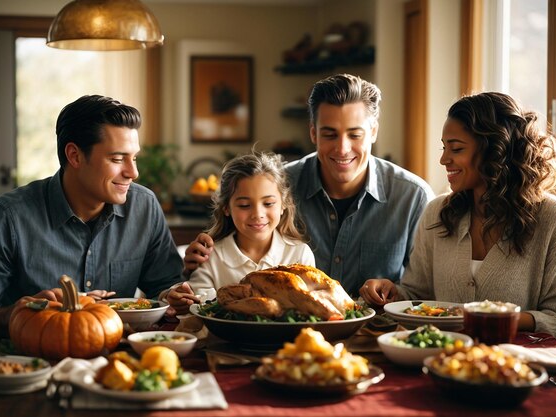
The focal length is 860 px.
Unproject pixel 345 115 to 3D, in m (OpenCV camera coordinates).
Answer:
(0.25, -0.35, 3.25)

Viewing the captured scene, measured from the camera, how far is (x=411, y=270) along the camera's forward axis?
2961 mm

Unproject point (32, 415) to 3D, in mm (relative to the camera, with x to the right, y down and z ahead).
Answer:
(-467, 394, 1640)

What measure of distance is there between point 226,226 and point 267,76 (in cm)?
508

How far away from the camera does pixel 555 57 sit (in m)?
4.77

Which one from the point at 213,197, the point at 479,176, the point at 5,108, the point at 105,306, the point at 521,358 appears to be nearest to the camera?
the point at 521,358

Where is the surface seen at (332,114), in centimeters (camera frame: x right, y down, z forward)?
(21, -36, 326)

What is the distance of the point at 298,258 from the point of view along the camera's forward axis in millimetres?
3143

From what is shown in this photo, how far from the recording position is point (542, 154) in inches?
111

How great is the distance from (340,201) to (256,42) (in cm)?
490

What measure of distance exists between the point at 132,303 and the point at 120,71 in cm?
569

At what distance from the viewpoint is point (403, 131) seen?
664 centimetres

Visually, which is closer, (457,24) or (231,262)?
(231,262)

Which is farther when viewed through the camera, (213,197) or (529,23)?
(529,23)

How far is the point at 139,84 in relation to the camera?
7.94 m

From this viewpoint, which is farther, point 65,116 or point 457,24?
point 457,24

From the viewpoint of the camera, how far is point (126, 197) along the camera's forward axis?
309cm

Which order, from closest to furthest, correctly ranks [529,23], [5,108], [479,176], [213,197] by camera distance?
1. [479,176]
2. [213,197]
3. [529,23]
4. [5,108]

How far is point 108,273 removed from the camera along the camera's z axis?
9.76ft

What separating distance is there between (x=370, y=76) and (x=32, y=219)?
4.42 m

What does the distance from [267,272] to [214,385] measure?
45 cm

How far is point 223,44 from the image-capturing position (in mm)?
7955

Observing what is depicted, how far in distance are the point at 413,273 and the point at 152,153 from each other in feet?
17.0
